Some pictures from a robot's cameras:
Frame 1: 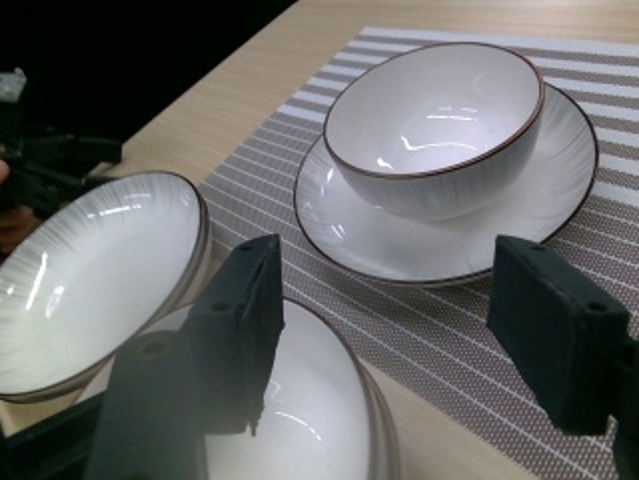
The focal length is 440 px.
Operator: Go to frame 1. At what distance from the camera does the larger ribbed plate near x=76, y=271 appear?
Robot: 35.7 centimeters.
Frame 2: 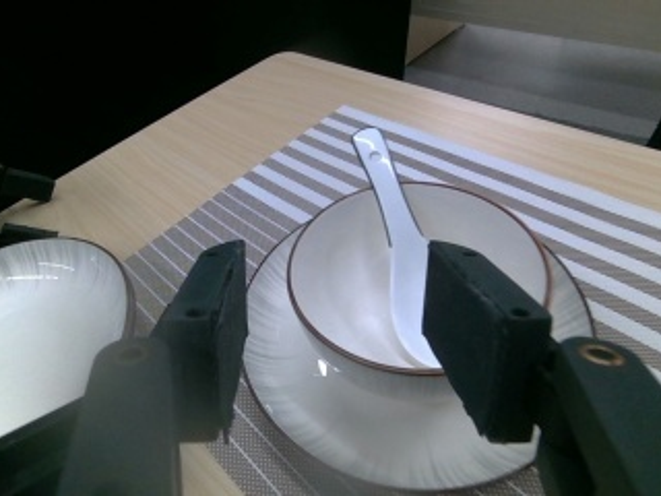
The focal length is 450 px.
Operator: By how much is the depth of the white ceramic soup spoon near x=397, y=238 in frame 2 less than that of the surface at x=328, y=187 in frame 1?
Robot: 6.0 centimeters.
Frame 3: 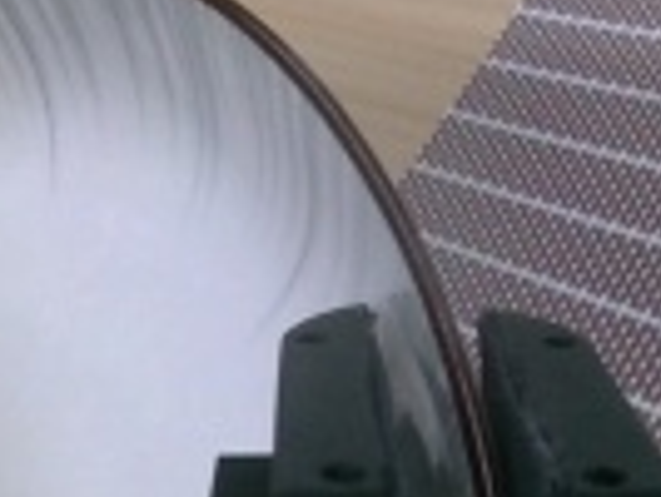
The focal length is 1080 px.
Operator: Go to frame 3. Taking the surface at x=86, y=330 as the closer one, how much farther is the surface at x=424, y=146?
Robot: 4.1 centimeters.
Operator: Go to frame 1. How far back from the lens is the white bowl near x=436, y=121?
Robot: 26.1 centimeters.
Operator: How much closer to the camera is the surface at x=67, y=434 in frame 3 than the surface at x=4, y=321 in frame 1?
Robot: 15.6 centimeters.
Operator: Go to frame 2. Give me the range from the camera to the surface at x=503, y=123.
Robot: 40.4 centimeters.
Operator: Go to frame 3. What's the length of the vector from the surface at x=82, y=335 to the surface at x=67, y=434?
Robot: 1.6 centimeters.
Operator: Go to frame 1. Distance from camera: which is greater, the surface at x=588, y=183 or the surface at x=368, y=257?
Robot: The surface at x=368, y=257.
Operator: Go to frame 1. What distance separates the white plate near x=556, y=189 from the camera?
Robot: 23.9 centimeters.
